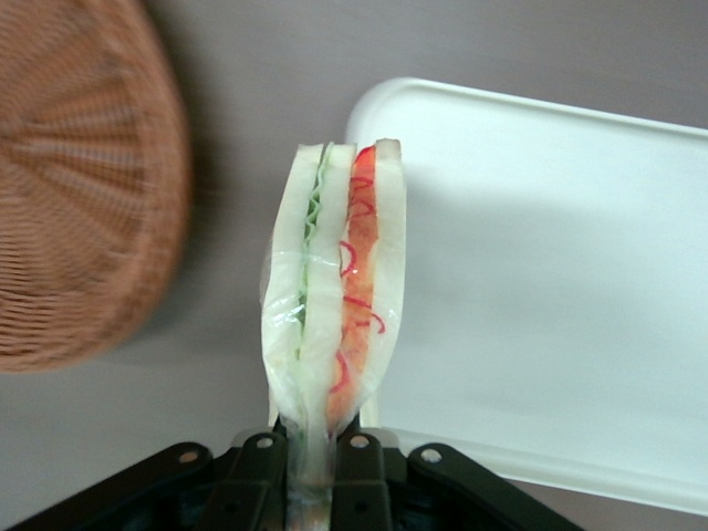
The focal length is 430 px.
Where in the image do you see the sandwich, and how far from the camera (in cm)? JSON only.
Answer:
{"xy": [335, 316], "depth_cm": 14.0}

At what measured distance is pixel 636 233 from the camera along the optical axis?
269 mm

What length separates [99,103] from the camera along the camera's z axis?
255 mm

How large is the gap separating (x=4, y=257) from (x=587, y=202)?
392 millimetres

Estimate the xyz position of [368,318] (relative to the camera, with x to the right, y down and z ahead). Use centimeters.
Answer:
(0.4, 1.5, 14.0)

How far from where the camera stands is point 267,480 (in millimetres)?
97

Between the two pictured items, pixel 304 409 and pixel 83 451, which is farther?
pixel 83 451

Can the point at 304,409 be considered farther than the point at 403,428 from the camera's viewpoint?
No

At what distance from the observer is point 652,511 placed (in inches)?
13.48

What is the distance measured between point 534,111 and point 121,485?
10.29 inches

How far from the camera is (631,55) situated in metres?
0.237

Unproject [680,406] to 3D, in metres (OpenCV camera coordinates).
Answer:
(0.234, 0.098, 0.308)

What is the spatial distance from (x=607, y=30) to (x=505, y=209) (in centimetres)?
10.9

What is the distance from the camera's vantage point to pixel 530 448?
1.089 ft

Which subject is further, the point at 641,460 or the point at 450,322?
the point at 641,460

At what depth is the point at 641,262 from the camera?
27.5 cm

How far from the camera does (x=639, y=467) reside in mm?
329

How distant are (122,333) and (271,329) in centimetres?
17.2
